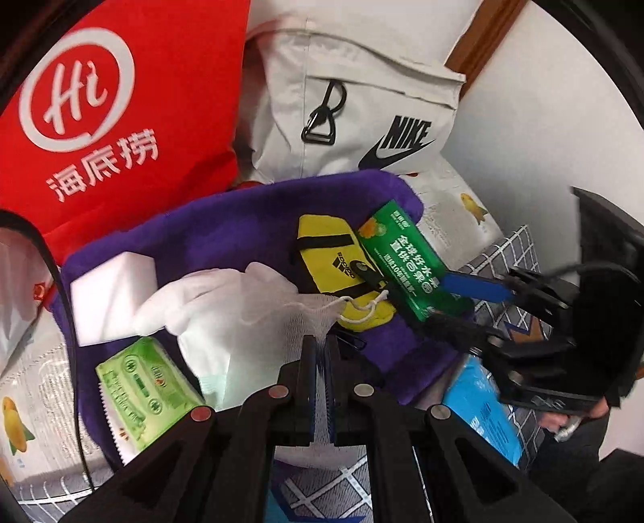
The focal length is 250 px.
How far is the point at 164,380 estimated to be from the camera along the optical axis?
120 millimetres

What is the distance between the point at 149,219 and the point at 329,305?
0.522ft

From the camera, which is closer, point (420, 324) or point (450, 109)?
point (420, 324)

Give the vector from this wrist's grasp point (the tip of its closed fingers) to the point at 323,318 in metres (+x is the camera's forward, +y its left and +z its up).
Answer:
(0.006, -0.003, 0.013)

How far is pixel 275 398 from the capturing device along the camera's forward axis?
73 mm

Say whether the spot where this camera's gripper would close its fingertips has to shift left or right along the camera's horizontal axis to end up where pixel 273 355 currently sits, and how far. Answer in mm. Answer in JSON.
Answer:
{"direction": "left", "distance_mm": 25}

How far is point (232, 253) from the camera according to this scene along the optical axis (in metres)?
0.201

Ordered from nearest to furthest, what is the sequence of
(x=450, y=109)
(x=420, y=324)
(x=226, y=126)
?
(x=226, y=126)
(x=420, y=324)
(x=450, y=109)

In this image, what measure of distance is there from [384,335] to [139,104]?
0.847 feet

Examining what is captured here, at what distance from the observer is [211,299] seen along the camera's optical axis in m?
0.122

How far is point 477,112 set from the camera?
1.240 ft

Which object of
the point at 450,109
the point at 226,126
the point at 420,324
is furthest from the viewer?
the point at 450,109

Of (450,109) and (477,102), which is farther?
(477,102)

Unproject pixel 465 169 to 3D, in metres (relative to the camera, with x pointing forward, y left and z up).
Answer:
(0.492, -0.366, 0.272)

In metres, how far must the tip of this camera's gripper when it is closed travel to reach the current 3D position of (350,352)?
0.071

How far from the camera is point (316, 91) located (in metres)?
0.170

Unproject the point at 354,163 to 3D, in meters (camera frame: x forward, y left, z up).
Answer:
(0.236, -0.038, 0.121)

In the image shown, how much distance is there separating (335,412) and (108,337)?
0.151m

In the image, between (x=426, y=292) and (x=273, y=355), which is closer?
(x=273, y=355)

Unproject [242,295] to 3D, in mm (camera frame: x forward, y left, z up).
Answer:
(133, 42, -9)

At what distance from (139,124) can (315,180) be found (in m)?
0.163

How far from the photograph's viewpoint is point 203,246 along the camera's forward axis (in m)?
0.193

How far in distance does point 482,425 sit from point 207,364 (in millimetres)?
211

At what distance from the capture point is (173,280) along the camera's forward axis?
0.583ft

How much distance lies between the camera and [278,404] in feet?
0.232

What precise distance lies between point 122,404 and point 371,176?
0.968 ft

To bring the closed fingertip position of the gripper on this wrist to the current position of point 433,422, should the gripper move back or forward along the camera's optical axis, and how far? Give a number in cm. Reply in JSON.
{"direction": "back", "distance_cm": 7.0}
